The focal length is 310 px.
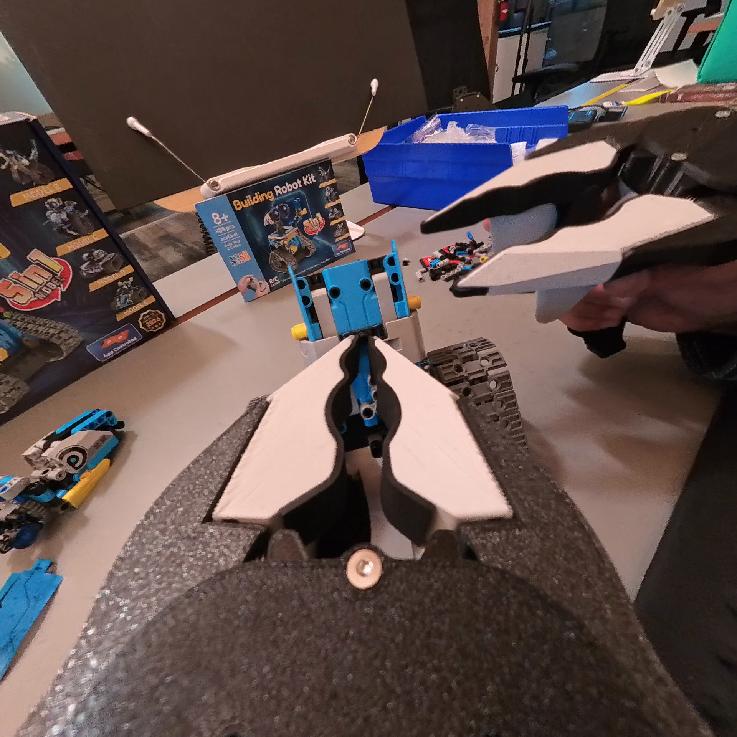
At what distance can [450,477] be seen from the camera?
7.1cm

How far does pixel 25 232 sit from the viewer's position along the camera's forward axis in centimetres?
28.1

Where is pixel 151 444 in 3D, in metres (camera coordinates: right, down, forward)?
(-0.197, 0.069, 0.282)

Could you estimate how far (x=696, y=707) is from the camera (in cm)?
12.0

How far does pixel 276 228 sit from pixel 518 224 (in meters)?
0.33

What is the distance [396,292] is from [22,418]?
434 millimetres

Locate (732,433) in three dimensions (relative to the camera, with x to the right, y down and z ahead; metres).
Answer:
(0.226, 0.041, 0.192)

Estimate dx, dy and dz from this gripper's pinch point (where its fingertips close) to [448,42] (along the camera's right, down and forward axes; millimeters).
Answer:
(308, -1244, 1042)

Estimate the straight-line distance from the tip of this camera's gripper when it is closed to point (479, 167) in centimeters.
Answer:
43.7

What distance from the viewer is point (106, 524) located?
0.768 feet

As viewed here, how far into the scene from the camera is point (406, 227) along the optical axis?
20.46 inches

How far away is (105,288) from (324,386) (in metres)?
0.39

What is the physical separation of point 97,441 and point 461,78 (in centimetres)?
170.6

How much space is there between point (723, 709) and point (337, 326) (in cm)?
21.7

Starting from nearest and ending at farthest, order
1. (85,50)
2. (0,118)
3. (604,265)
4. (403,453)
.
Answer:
1. (403,453)
2. (604,265)
3. (0,118)
4. (85,50)

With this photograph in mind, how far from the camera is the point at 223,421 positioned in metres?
0.29

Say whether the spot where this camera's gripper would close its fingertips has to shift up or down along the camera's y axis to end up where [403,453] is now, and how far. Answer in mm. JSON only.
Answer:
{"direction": "down", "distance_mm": 36}

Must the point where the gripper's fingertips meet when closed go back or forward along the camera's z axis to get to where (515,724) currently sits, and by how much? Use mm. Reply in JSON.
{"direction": "back", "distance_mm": 115}

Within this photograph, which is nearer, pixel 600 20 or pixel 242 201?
pixel 242 201

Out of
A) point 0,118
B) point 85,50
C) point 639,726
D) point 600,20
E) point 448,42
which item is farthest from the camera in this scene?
point 600,20

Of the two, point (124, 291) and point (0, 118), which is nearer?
point (0, 118)

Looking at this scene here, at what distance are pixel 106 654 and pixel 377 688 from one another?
4.0cm

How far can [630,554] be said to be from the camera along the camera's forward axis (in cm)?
17.1

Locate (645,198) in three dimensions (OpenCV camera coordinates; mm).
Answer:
(121, -74, 135)

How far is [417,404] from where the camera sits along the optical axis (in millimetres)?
94

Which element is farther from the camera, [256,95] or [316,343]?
[256,95]

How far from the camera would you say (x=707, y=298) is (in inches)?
6.70
